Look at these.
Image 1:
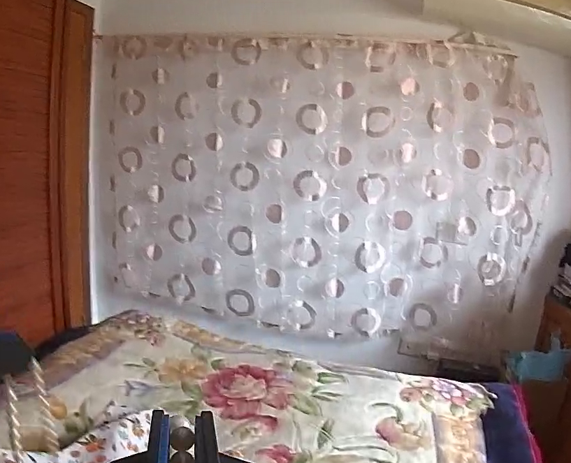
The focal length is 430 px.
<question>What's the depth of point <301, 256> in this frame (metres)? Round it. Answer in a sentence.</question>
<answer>The depth is 2.1 metres.</answer>
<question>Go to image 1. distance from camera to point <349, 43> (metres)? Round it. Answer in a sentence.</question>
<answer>It's about 1.9 metres away.</answer>
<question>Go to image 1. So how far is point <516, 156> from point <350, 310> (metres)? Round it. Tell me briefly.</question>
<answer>Around 1.1 metres.</answer>
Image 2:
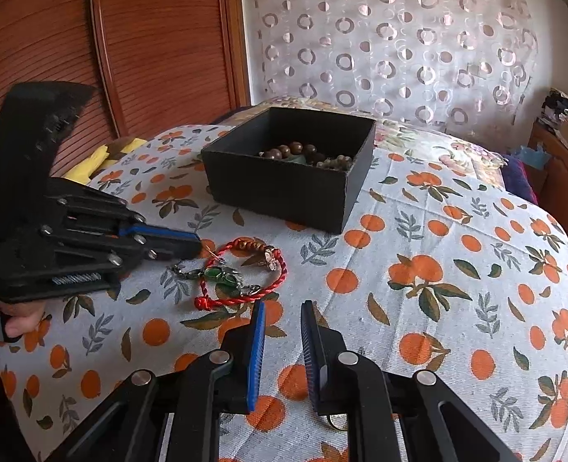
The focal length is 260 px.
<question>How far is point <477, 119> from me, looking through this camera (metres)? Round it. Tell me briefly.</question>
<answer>About 1.4 metres.</answer>
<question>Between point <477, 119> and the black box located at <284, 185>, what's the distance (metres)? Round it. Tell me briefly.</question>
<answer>approx 2.1 metres</answer>
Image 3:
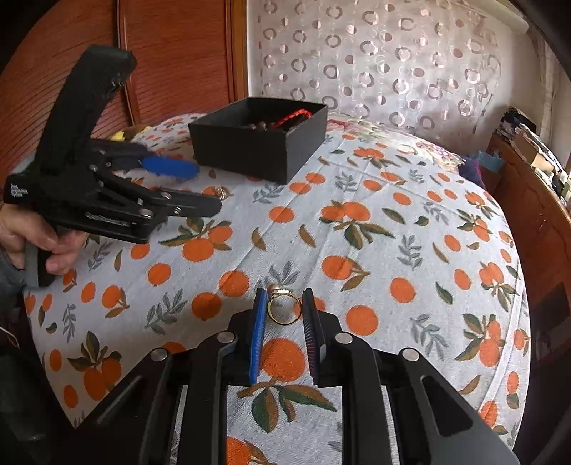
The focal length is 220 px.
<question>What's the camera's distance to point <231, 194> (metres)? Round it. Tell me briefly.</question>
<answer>Depth: 0.2 metres.</answer>
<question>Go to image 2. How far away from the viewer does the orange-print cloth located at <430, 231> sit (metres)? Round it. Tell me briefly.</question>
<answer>Approximately 0.2 metres.</answer>
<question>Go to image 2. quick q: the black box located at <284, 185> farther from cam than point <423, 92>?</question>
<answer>No.</answer>
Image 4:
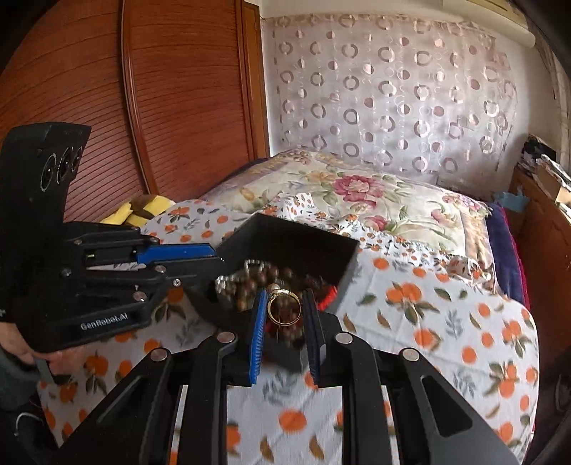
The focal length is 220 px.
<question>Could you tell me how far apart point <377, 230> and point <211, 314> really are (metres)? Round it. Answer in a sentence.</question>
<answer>I get 0.7 metres.</answer>
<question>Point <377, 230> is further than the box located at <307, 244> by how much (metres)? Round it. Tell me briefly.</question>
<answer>Something like 0.5 metres.</answer>
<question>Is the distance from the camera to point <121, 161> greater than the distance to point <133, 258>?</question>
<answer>Yes.</answer>
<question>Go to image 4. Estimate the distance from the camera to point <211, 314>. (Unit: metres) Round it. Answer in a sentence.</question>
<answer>Its depth is about 0.2 metres.</answer>
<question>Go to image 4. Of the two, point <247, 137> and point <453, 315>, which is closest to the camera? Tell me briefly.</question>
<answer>Point <453, 315>, it seems.</answer>
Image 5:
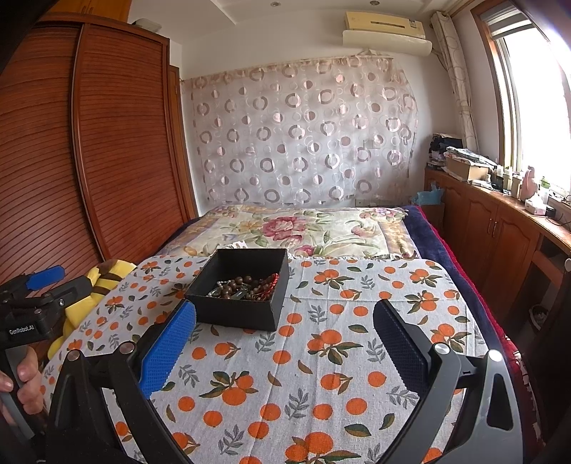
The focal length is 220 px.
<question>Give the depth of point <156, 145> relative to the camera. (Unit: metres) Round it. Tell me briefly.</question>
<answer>Depth: 1.1 metres.</answer>
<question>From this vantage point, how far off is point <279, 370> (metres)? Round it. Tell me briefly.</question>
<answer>Looks like 0.2 metres.</answer>
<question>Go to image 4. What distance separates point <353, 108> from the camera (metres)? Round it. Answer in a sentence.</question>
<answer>I'd estimate 1.6 metres.</answer>
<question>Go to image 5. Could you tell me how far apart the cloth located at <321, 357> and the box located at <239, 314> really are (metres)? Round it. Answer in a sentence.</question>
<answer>They're about 0.1 metres apart.</answer>
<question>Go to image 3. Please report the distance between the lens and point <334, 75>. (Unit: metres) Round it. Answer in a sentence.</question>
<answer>Its depth is about 1.5 metres.</answer>
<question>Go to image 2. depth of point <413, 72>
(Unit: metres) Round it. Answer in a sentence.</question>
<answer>That's 1.4 metres.</answer>
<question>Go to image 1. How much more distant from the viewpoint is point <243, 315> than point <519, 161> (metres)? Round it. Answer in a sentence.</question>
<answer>The gap is 0.3 metres.</answer>
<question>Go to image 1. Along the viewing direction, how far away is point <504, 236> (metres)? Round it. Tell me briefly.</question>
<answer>Around 1.9 metres.</answer>
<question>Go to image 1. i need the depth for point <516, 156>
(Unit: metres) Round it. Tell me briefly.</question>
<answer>Roughly 1.8 metres.</answer>
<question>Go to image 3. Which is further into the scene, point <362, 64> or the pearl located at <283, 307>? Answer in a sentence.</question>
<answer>Point <362, 64> is more distant.</answer>
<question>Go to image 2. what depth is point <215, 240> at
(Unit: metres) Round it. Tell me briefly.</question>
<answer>Somewhere near 0.2 metres.</answer>
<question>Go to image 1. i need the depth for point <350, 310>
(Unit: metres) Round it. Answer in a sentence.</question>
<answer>I'd say 2.1 metres.</answer>
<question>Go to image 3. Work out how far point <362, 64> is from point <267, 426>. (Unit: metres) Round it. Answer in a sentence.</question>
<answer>I'd say 2.2 metres.</answer>
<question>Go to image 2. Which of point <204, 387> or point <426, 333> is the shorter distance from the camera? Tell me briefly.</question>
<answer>point <204, 387></answer>
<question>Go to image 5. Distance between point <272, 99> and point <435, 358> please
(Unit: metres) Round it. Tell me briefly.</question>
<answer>Around 2.2 metres, point to point.</answer>
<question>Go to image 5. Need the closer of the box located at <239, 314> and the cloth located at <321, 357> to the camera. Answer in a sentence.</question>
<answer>The cloth is closer.</answer>
